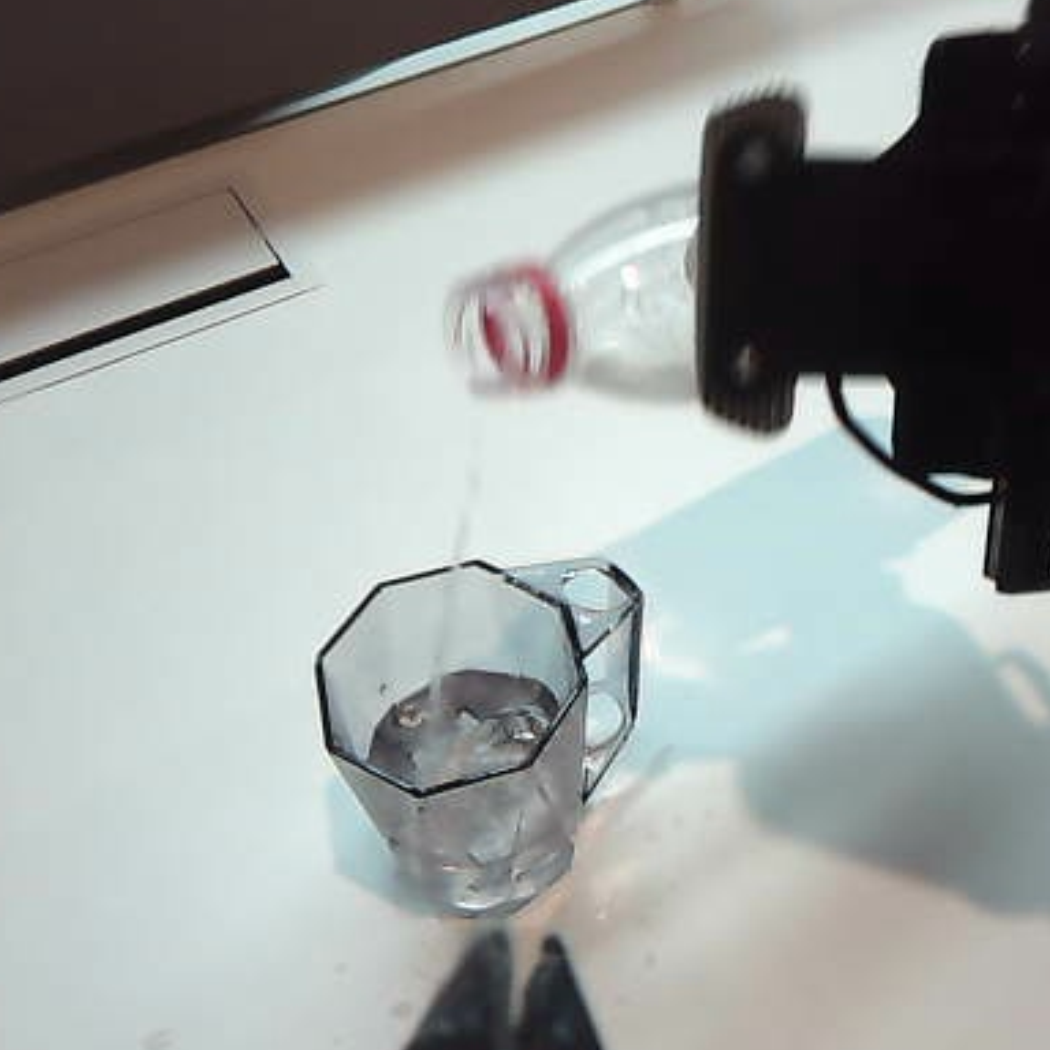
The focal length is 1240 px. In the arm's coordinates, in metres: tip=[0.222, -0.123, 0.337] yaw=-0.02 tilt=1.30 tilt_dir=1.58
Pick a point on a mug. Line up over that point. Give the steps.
Mug: pixel (477, 742)
Going straight down, the gripper lands: below the picture
Error right in the picture: about -0.070 m
Error up in the picture: about 0.207 m
Picture right, in the arm's axes = (cos(yaw), sin(yaw)) = (cos(-0.02), sin(-0.02)) = (1.000, -0.020)
Picture up, in the arm's axes = (-sin(yaw), cos(yaw)) = (0.020, 1.000)
Move = error right * picture right + error up * picture up = -0.070 * (1.000, -0.020) + 0.207 * (0.020, 1.000) = (-0.066, 0.208) m
Target = tip + move = (0.222, -0.123) + (-0.066, 0.208) = (0.156, 0.085) m
Length of the move = sqrt((-0.066)^2 + 0.208^2) = 0.218 m
Lined up before moving (within 0.02 m)? 0.218 >= 0.02, so no
